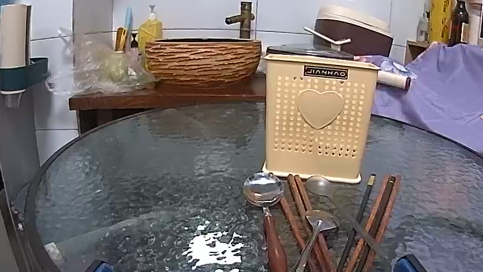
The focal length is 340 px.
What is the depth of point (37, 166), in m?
0.995
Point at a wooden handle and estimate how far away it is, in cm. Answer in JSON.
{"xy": [266, 216], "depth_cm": 35.1}
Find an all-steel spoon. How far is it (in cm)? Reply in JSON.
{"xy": [302, 261], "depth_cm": 28.1}
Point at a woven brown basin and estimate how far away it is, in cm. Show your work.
Location: (202, 60)
Edges: (202, 88), (203, 38)
Span in the image = √((203 - 202)² + (88 - 38)²) = 50 px
Actual span ≈ 14.5 cm
Depth = focal length · actual span / span in the image = 340 · 14.5 / 50 = 98.6 cm
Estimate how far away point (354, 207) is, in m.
0.386
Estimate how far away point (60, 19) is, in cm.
85.9
